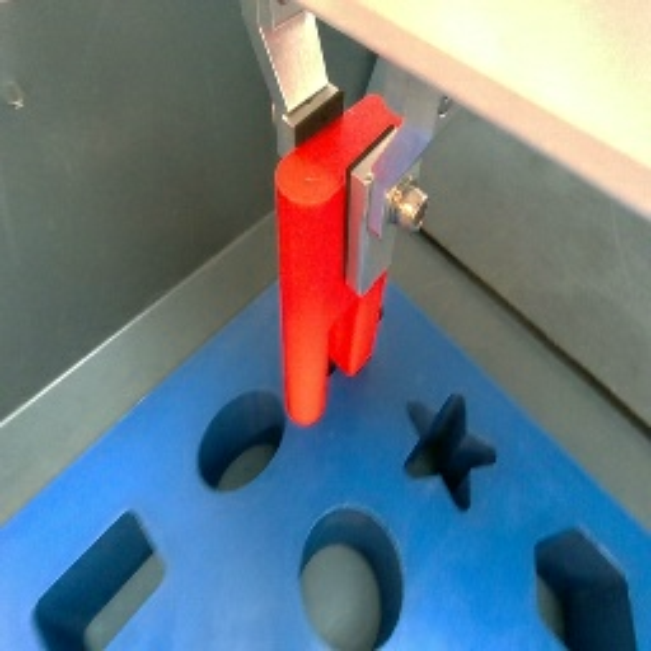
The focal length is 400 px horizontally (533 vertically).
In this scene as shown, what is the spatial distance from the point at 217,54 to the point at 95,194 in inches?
4.00

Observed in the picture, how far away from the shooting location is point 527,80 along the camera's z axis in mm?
64

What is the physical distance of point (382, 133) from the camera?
129 mm

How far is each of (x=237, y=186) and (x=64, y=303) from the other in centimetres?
13.1

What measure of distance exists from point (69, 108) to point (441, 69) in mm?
213

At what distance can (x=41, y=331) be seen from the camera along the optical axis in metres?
0.236

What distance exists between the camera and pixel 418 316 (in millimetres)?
229

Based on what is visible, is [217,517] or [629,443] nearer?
[217,517]

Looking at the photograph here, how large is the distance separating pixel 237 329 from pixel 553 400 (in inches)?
8.39

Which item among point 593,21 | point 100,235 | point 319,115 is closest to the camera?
point 593,21

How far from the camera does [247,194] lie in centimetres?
30.9

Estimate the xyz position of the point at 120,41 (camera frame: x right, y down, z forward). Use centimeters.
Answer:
(-10.9, -11.7, 21.6)

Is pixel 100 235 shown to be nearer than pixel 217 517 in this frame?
No

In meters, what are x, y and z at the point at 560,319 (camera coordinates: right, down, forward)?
(0.172, -0.003, 0.279)

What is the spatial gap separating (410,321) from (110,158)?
0.189m

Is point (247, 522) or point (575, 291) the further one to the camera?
point (575, 291)

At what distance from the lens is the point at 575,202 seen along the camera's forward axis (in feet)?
0.892

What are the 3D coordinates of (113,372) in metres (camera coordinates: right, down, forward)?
(-0.133, 0.023, 0.255)

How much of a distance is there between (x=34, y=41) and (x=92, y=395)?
0.147m

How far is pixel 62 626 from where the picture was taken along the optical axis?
167 mm

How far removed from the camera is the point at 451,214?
1.034 feet

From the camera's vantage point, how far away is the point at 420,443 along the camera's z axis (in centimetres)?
21.3

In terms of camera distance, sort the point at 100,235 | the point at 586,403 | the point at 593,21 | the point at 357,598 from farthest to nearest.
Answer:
1. the point at 586,403
2. the point at 100,235
3. the point at 357,598
4. the point at 593,21
